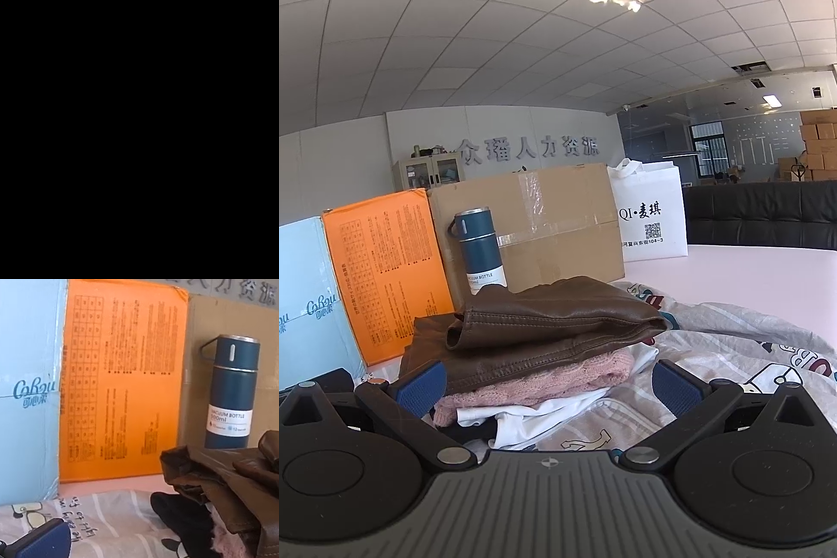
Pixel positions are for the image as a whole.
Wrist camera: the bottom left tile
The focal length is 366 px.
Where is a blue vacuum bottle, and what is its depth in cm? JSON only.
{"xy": [230, 390], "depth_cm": 51.8}
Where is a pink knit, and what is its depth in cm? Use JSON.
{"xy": [242, 555], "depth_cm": 26.8}
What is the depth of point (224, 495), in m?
0.29
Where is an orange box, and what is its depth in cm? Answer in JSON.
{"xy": [116, 385], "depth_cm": 49.7}
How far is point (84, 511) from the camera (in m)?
0.41
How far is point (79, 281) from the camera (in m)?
0.43
